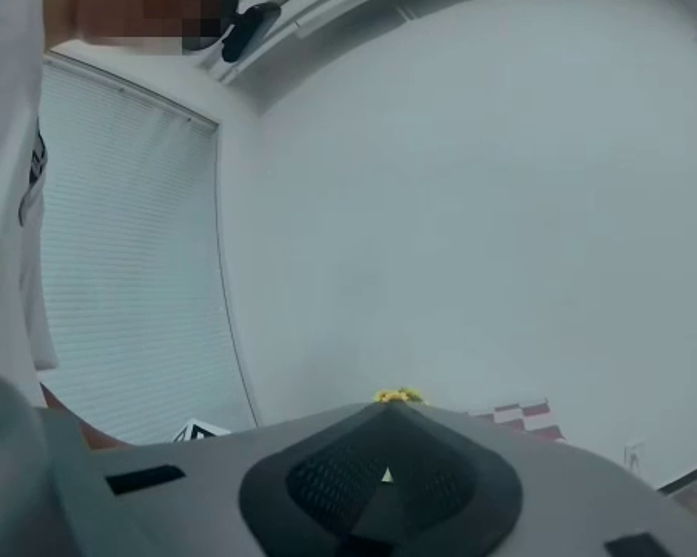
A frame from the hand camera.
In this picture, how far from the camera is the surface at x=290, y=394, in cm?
Around 107.0 centimetres.

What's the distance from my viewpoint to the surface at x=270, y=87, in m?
Around 1.341 metres.

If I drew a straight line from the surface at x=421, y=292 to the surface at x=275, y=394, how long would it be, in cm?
Around 88.3 centimetres.

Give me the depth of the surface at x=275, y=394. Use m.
Around 1.100 metres.

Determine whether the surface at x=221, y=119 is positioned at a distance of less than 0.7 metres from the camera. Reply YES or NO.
NO.

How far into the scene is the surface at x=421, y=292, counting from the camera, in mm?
Around 791 millimetres.

